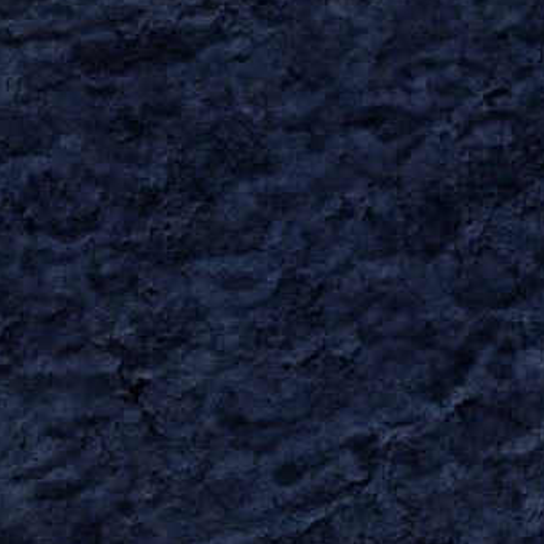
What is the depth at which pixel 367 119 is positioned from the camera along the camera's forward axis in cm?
197

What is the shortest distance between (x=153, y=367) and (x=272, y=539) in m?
0.66

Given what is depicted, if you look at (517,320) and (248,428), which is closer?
(248,428)

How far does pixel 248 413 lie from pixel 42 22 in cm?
142

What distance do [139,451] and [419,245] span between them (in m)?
1.13

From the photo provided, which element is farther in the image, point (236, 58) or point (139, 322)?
point (236, 58)

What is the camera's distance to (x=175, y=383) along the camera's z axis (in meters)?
1.80

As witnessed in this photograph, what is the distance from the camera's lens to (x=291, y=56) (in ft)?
6.38

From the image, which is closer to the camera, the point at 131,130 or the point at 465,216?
the point at 131,130

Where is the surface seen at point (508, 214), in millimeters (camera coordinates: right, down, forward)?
(810, -194, 2004)

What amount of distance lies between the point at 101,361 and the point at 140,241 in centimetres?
40

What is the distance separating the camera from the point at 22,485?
5.59 ft

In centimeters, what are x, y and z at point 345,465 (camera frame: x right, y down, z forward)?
(23, 63, 186)

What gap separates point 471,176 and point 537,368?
0.69 m

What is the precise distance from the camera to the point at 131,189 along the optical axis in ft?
5.99

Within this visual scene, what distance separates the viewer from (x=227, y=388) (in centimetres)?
182

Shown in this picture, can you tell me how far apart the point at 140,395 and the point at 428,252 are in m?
1.06

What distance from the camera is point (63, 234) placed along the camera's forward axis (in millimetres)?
1782

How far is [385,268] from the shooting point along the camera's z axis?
6.35 ft

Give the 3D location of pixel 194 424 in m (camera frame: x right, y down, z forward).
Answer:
(-0.25, 0.48, 1.80)

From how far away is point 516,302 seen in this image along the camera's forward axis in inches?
78.4
